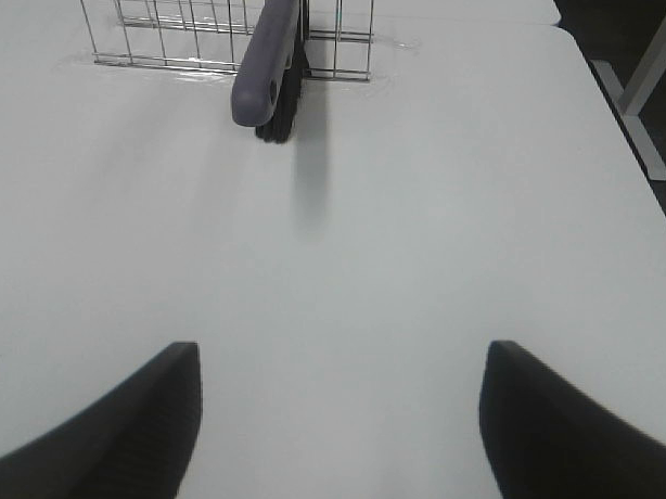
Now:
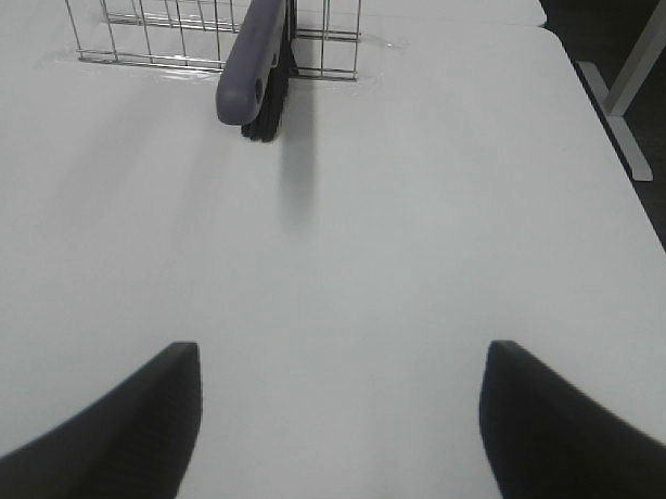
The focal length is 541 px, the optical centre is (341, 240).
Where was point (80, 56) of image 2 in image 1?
[96, 59]
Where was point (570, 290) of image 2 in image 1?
[586, 291]
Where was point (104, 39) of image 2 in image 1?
[120, 42]
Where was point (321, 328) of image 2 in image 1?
[335, 329]
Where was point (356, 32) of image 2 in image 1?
[369, 32]
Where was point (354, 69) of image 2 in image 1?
[367, 70]
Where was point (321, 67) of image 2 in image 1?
[334, 68]
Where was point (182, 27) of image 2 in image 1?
[196, 30]
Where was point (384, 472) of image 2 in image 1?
[399, 474]
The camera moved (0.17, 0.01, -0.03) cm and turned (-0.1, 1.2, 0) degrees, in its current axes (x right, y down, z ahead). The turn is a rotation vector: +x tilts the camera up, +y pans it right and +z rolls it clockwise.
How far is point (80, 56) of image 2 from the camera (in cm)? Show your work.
In image 1: (96, 59)
Lens distortion: small
Without the rotation = (96, 59) rotated by (0.1, -1.2, 0) degrees = (82, 56)
Parallax in x = 82 − 80 = 2 px, too small to triangulate
Estimated depth ≈ 58.1 cm
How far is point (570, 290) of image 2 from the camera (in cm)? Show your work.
In image 1: (586, 291)
Lens distortion: small
Without the rotation = (586, 291) rotated by (0.1, -1.2, 0) degrees = (572, 290)
Parallax in x = 572 − 570 = 2 px, too small to triangulate
Estimated depth ≈ 43.6 cm
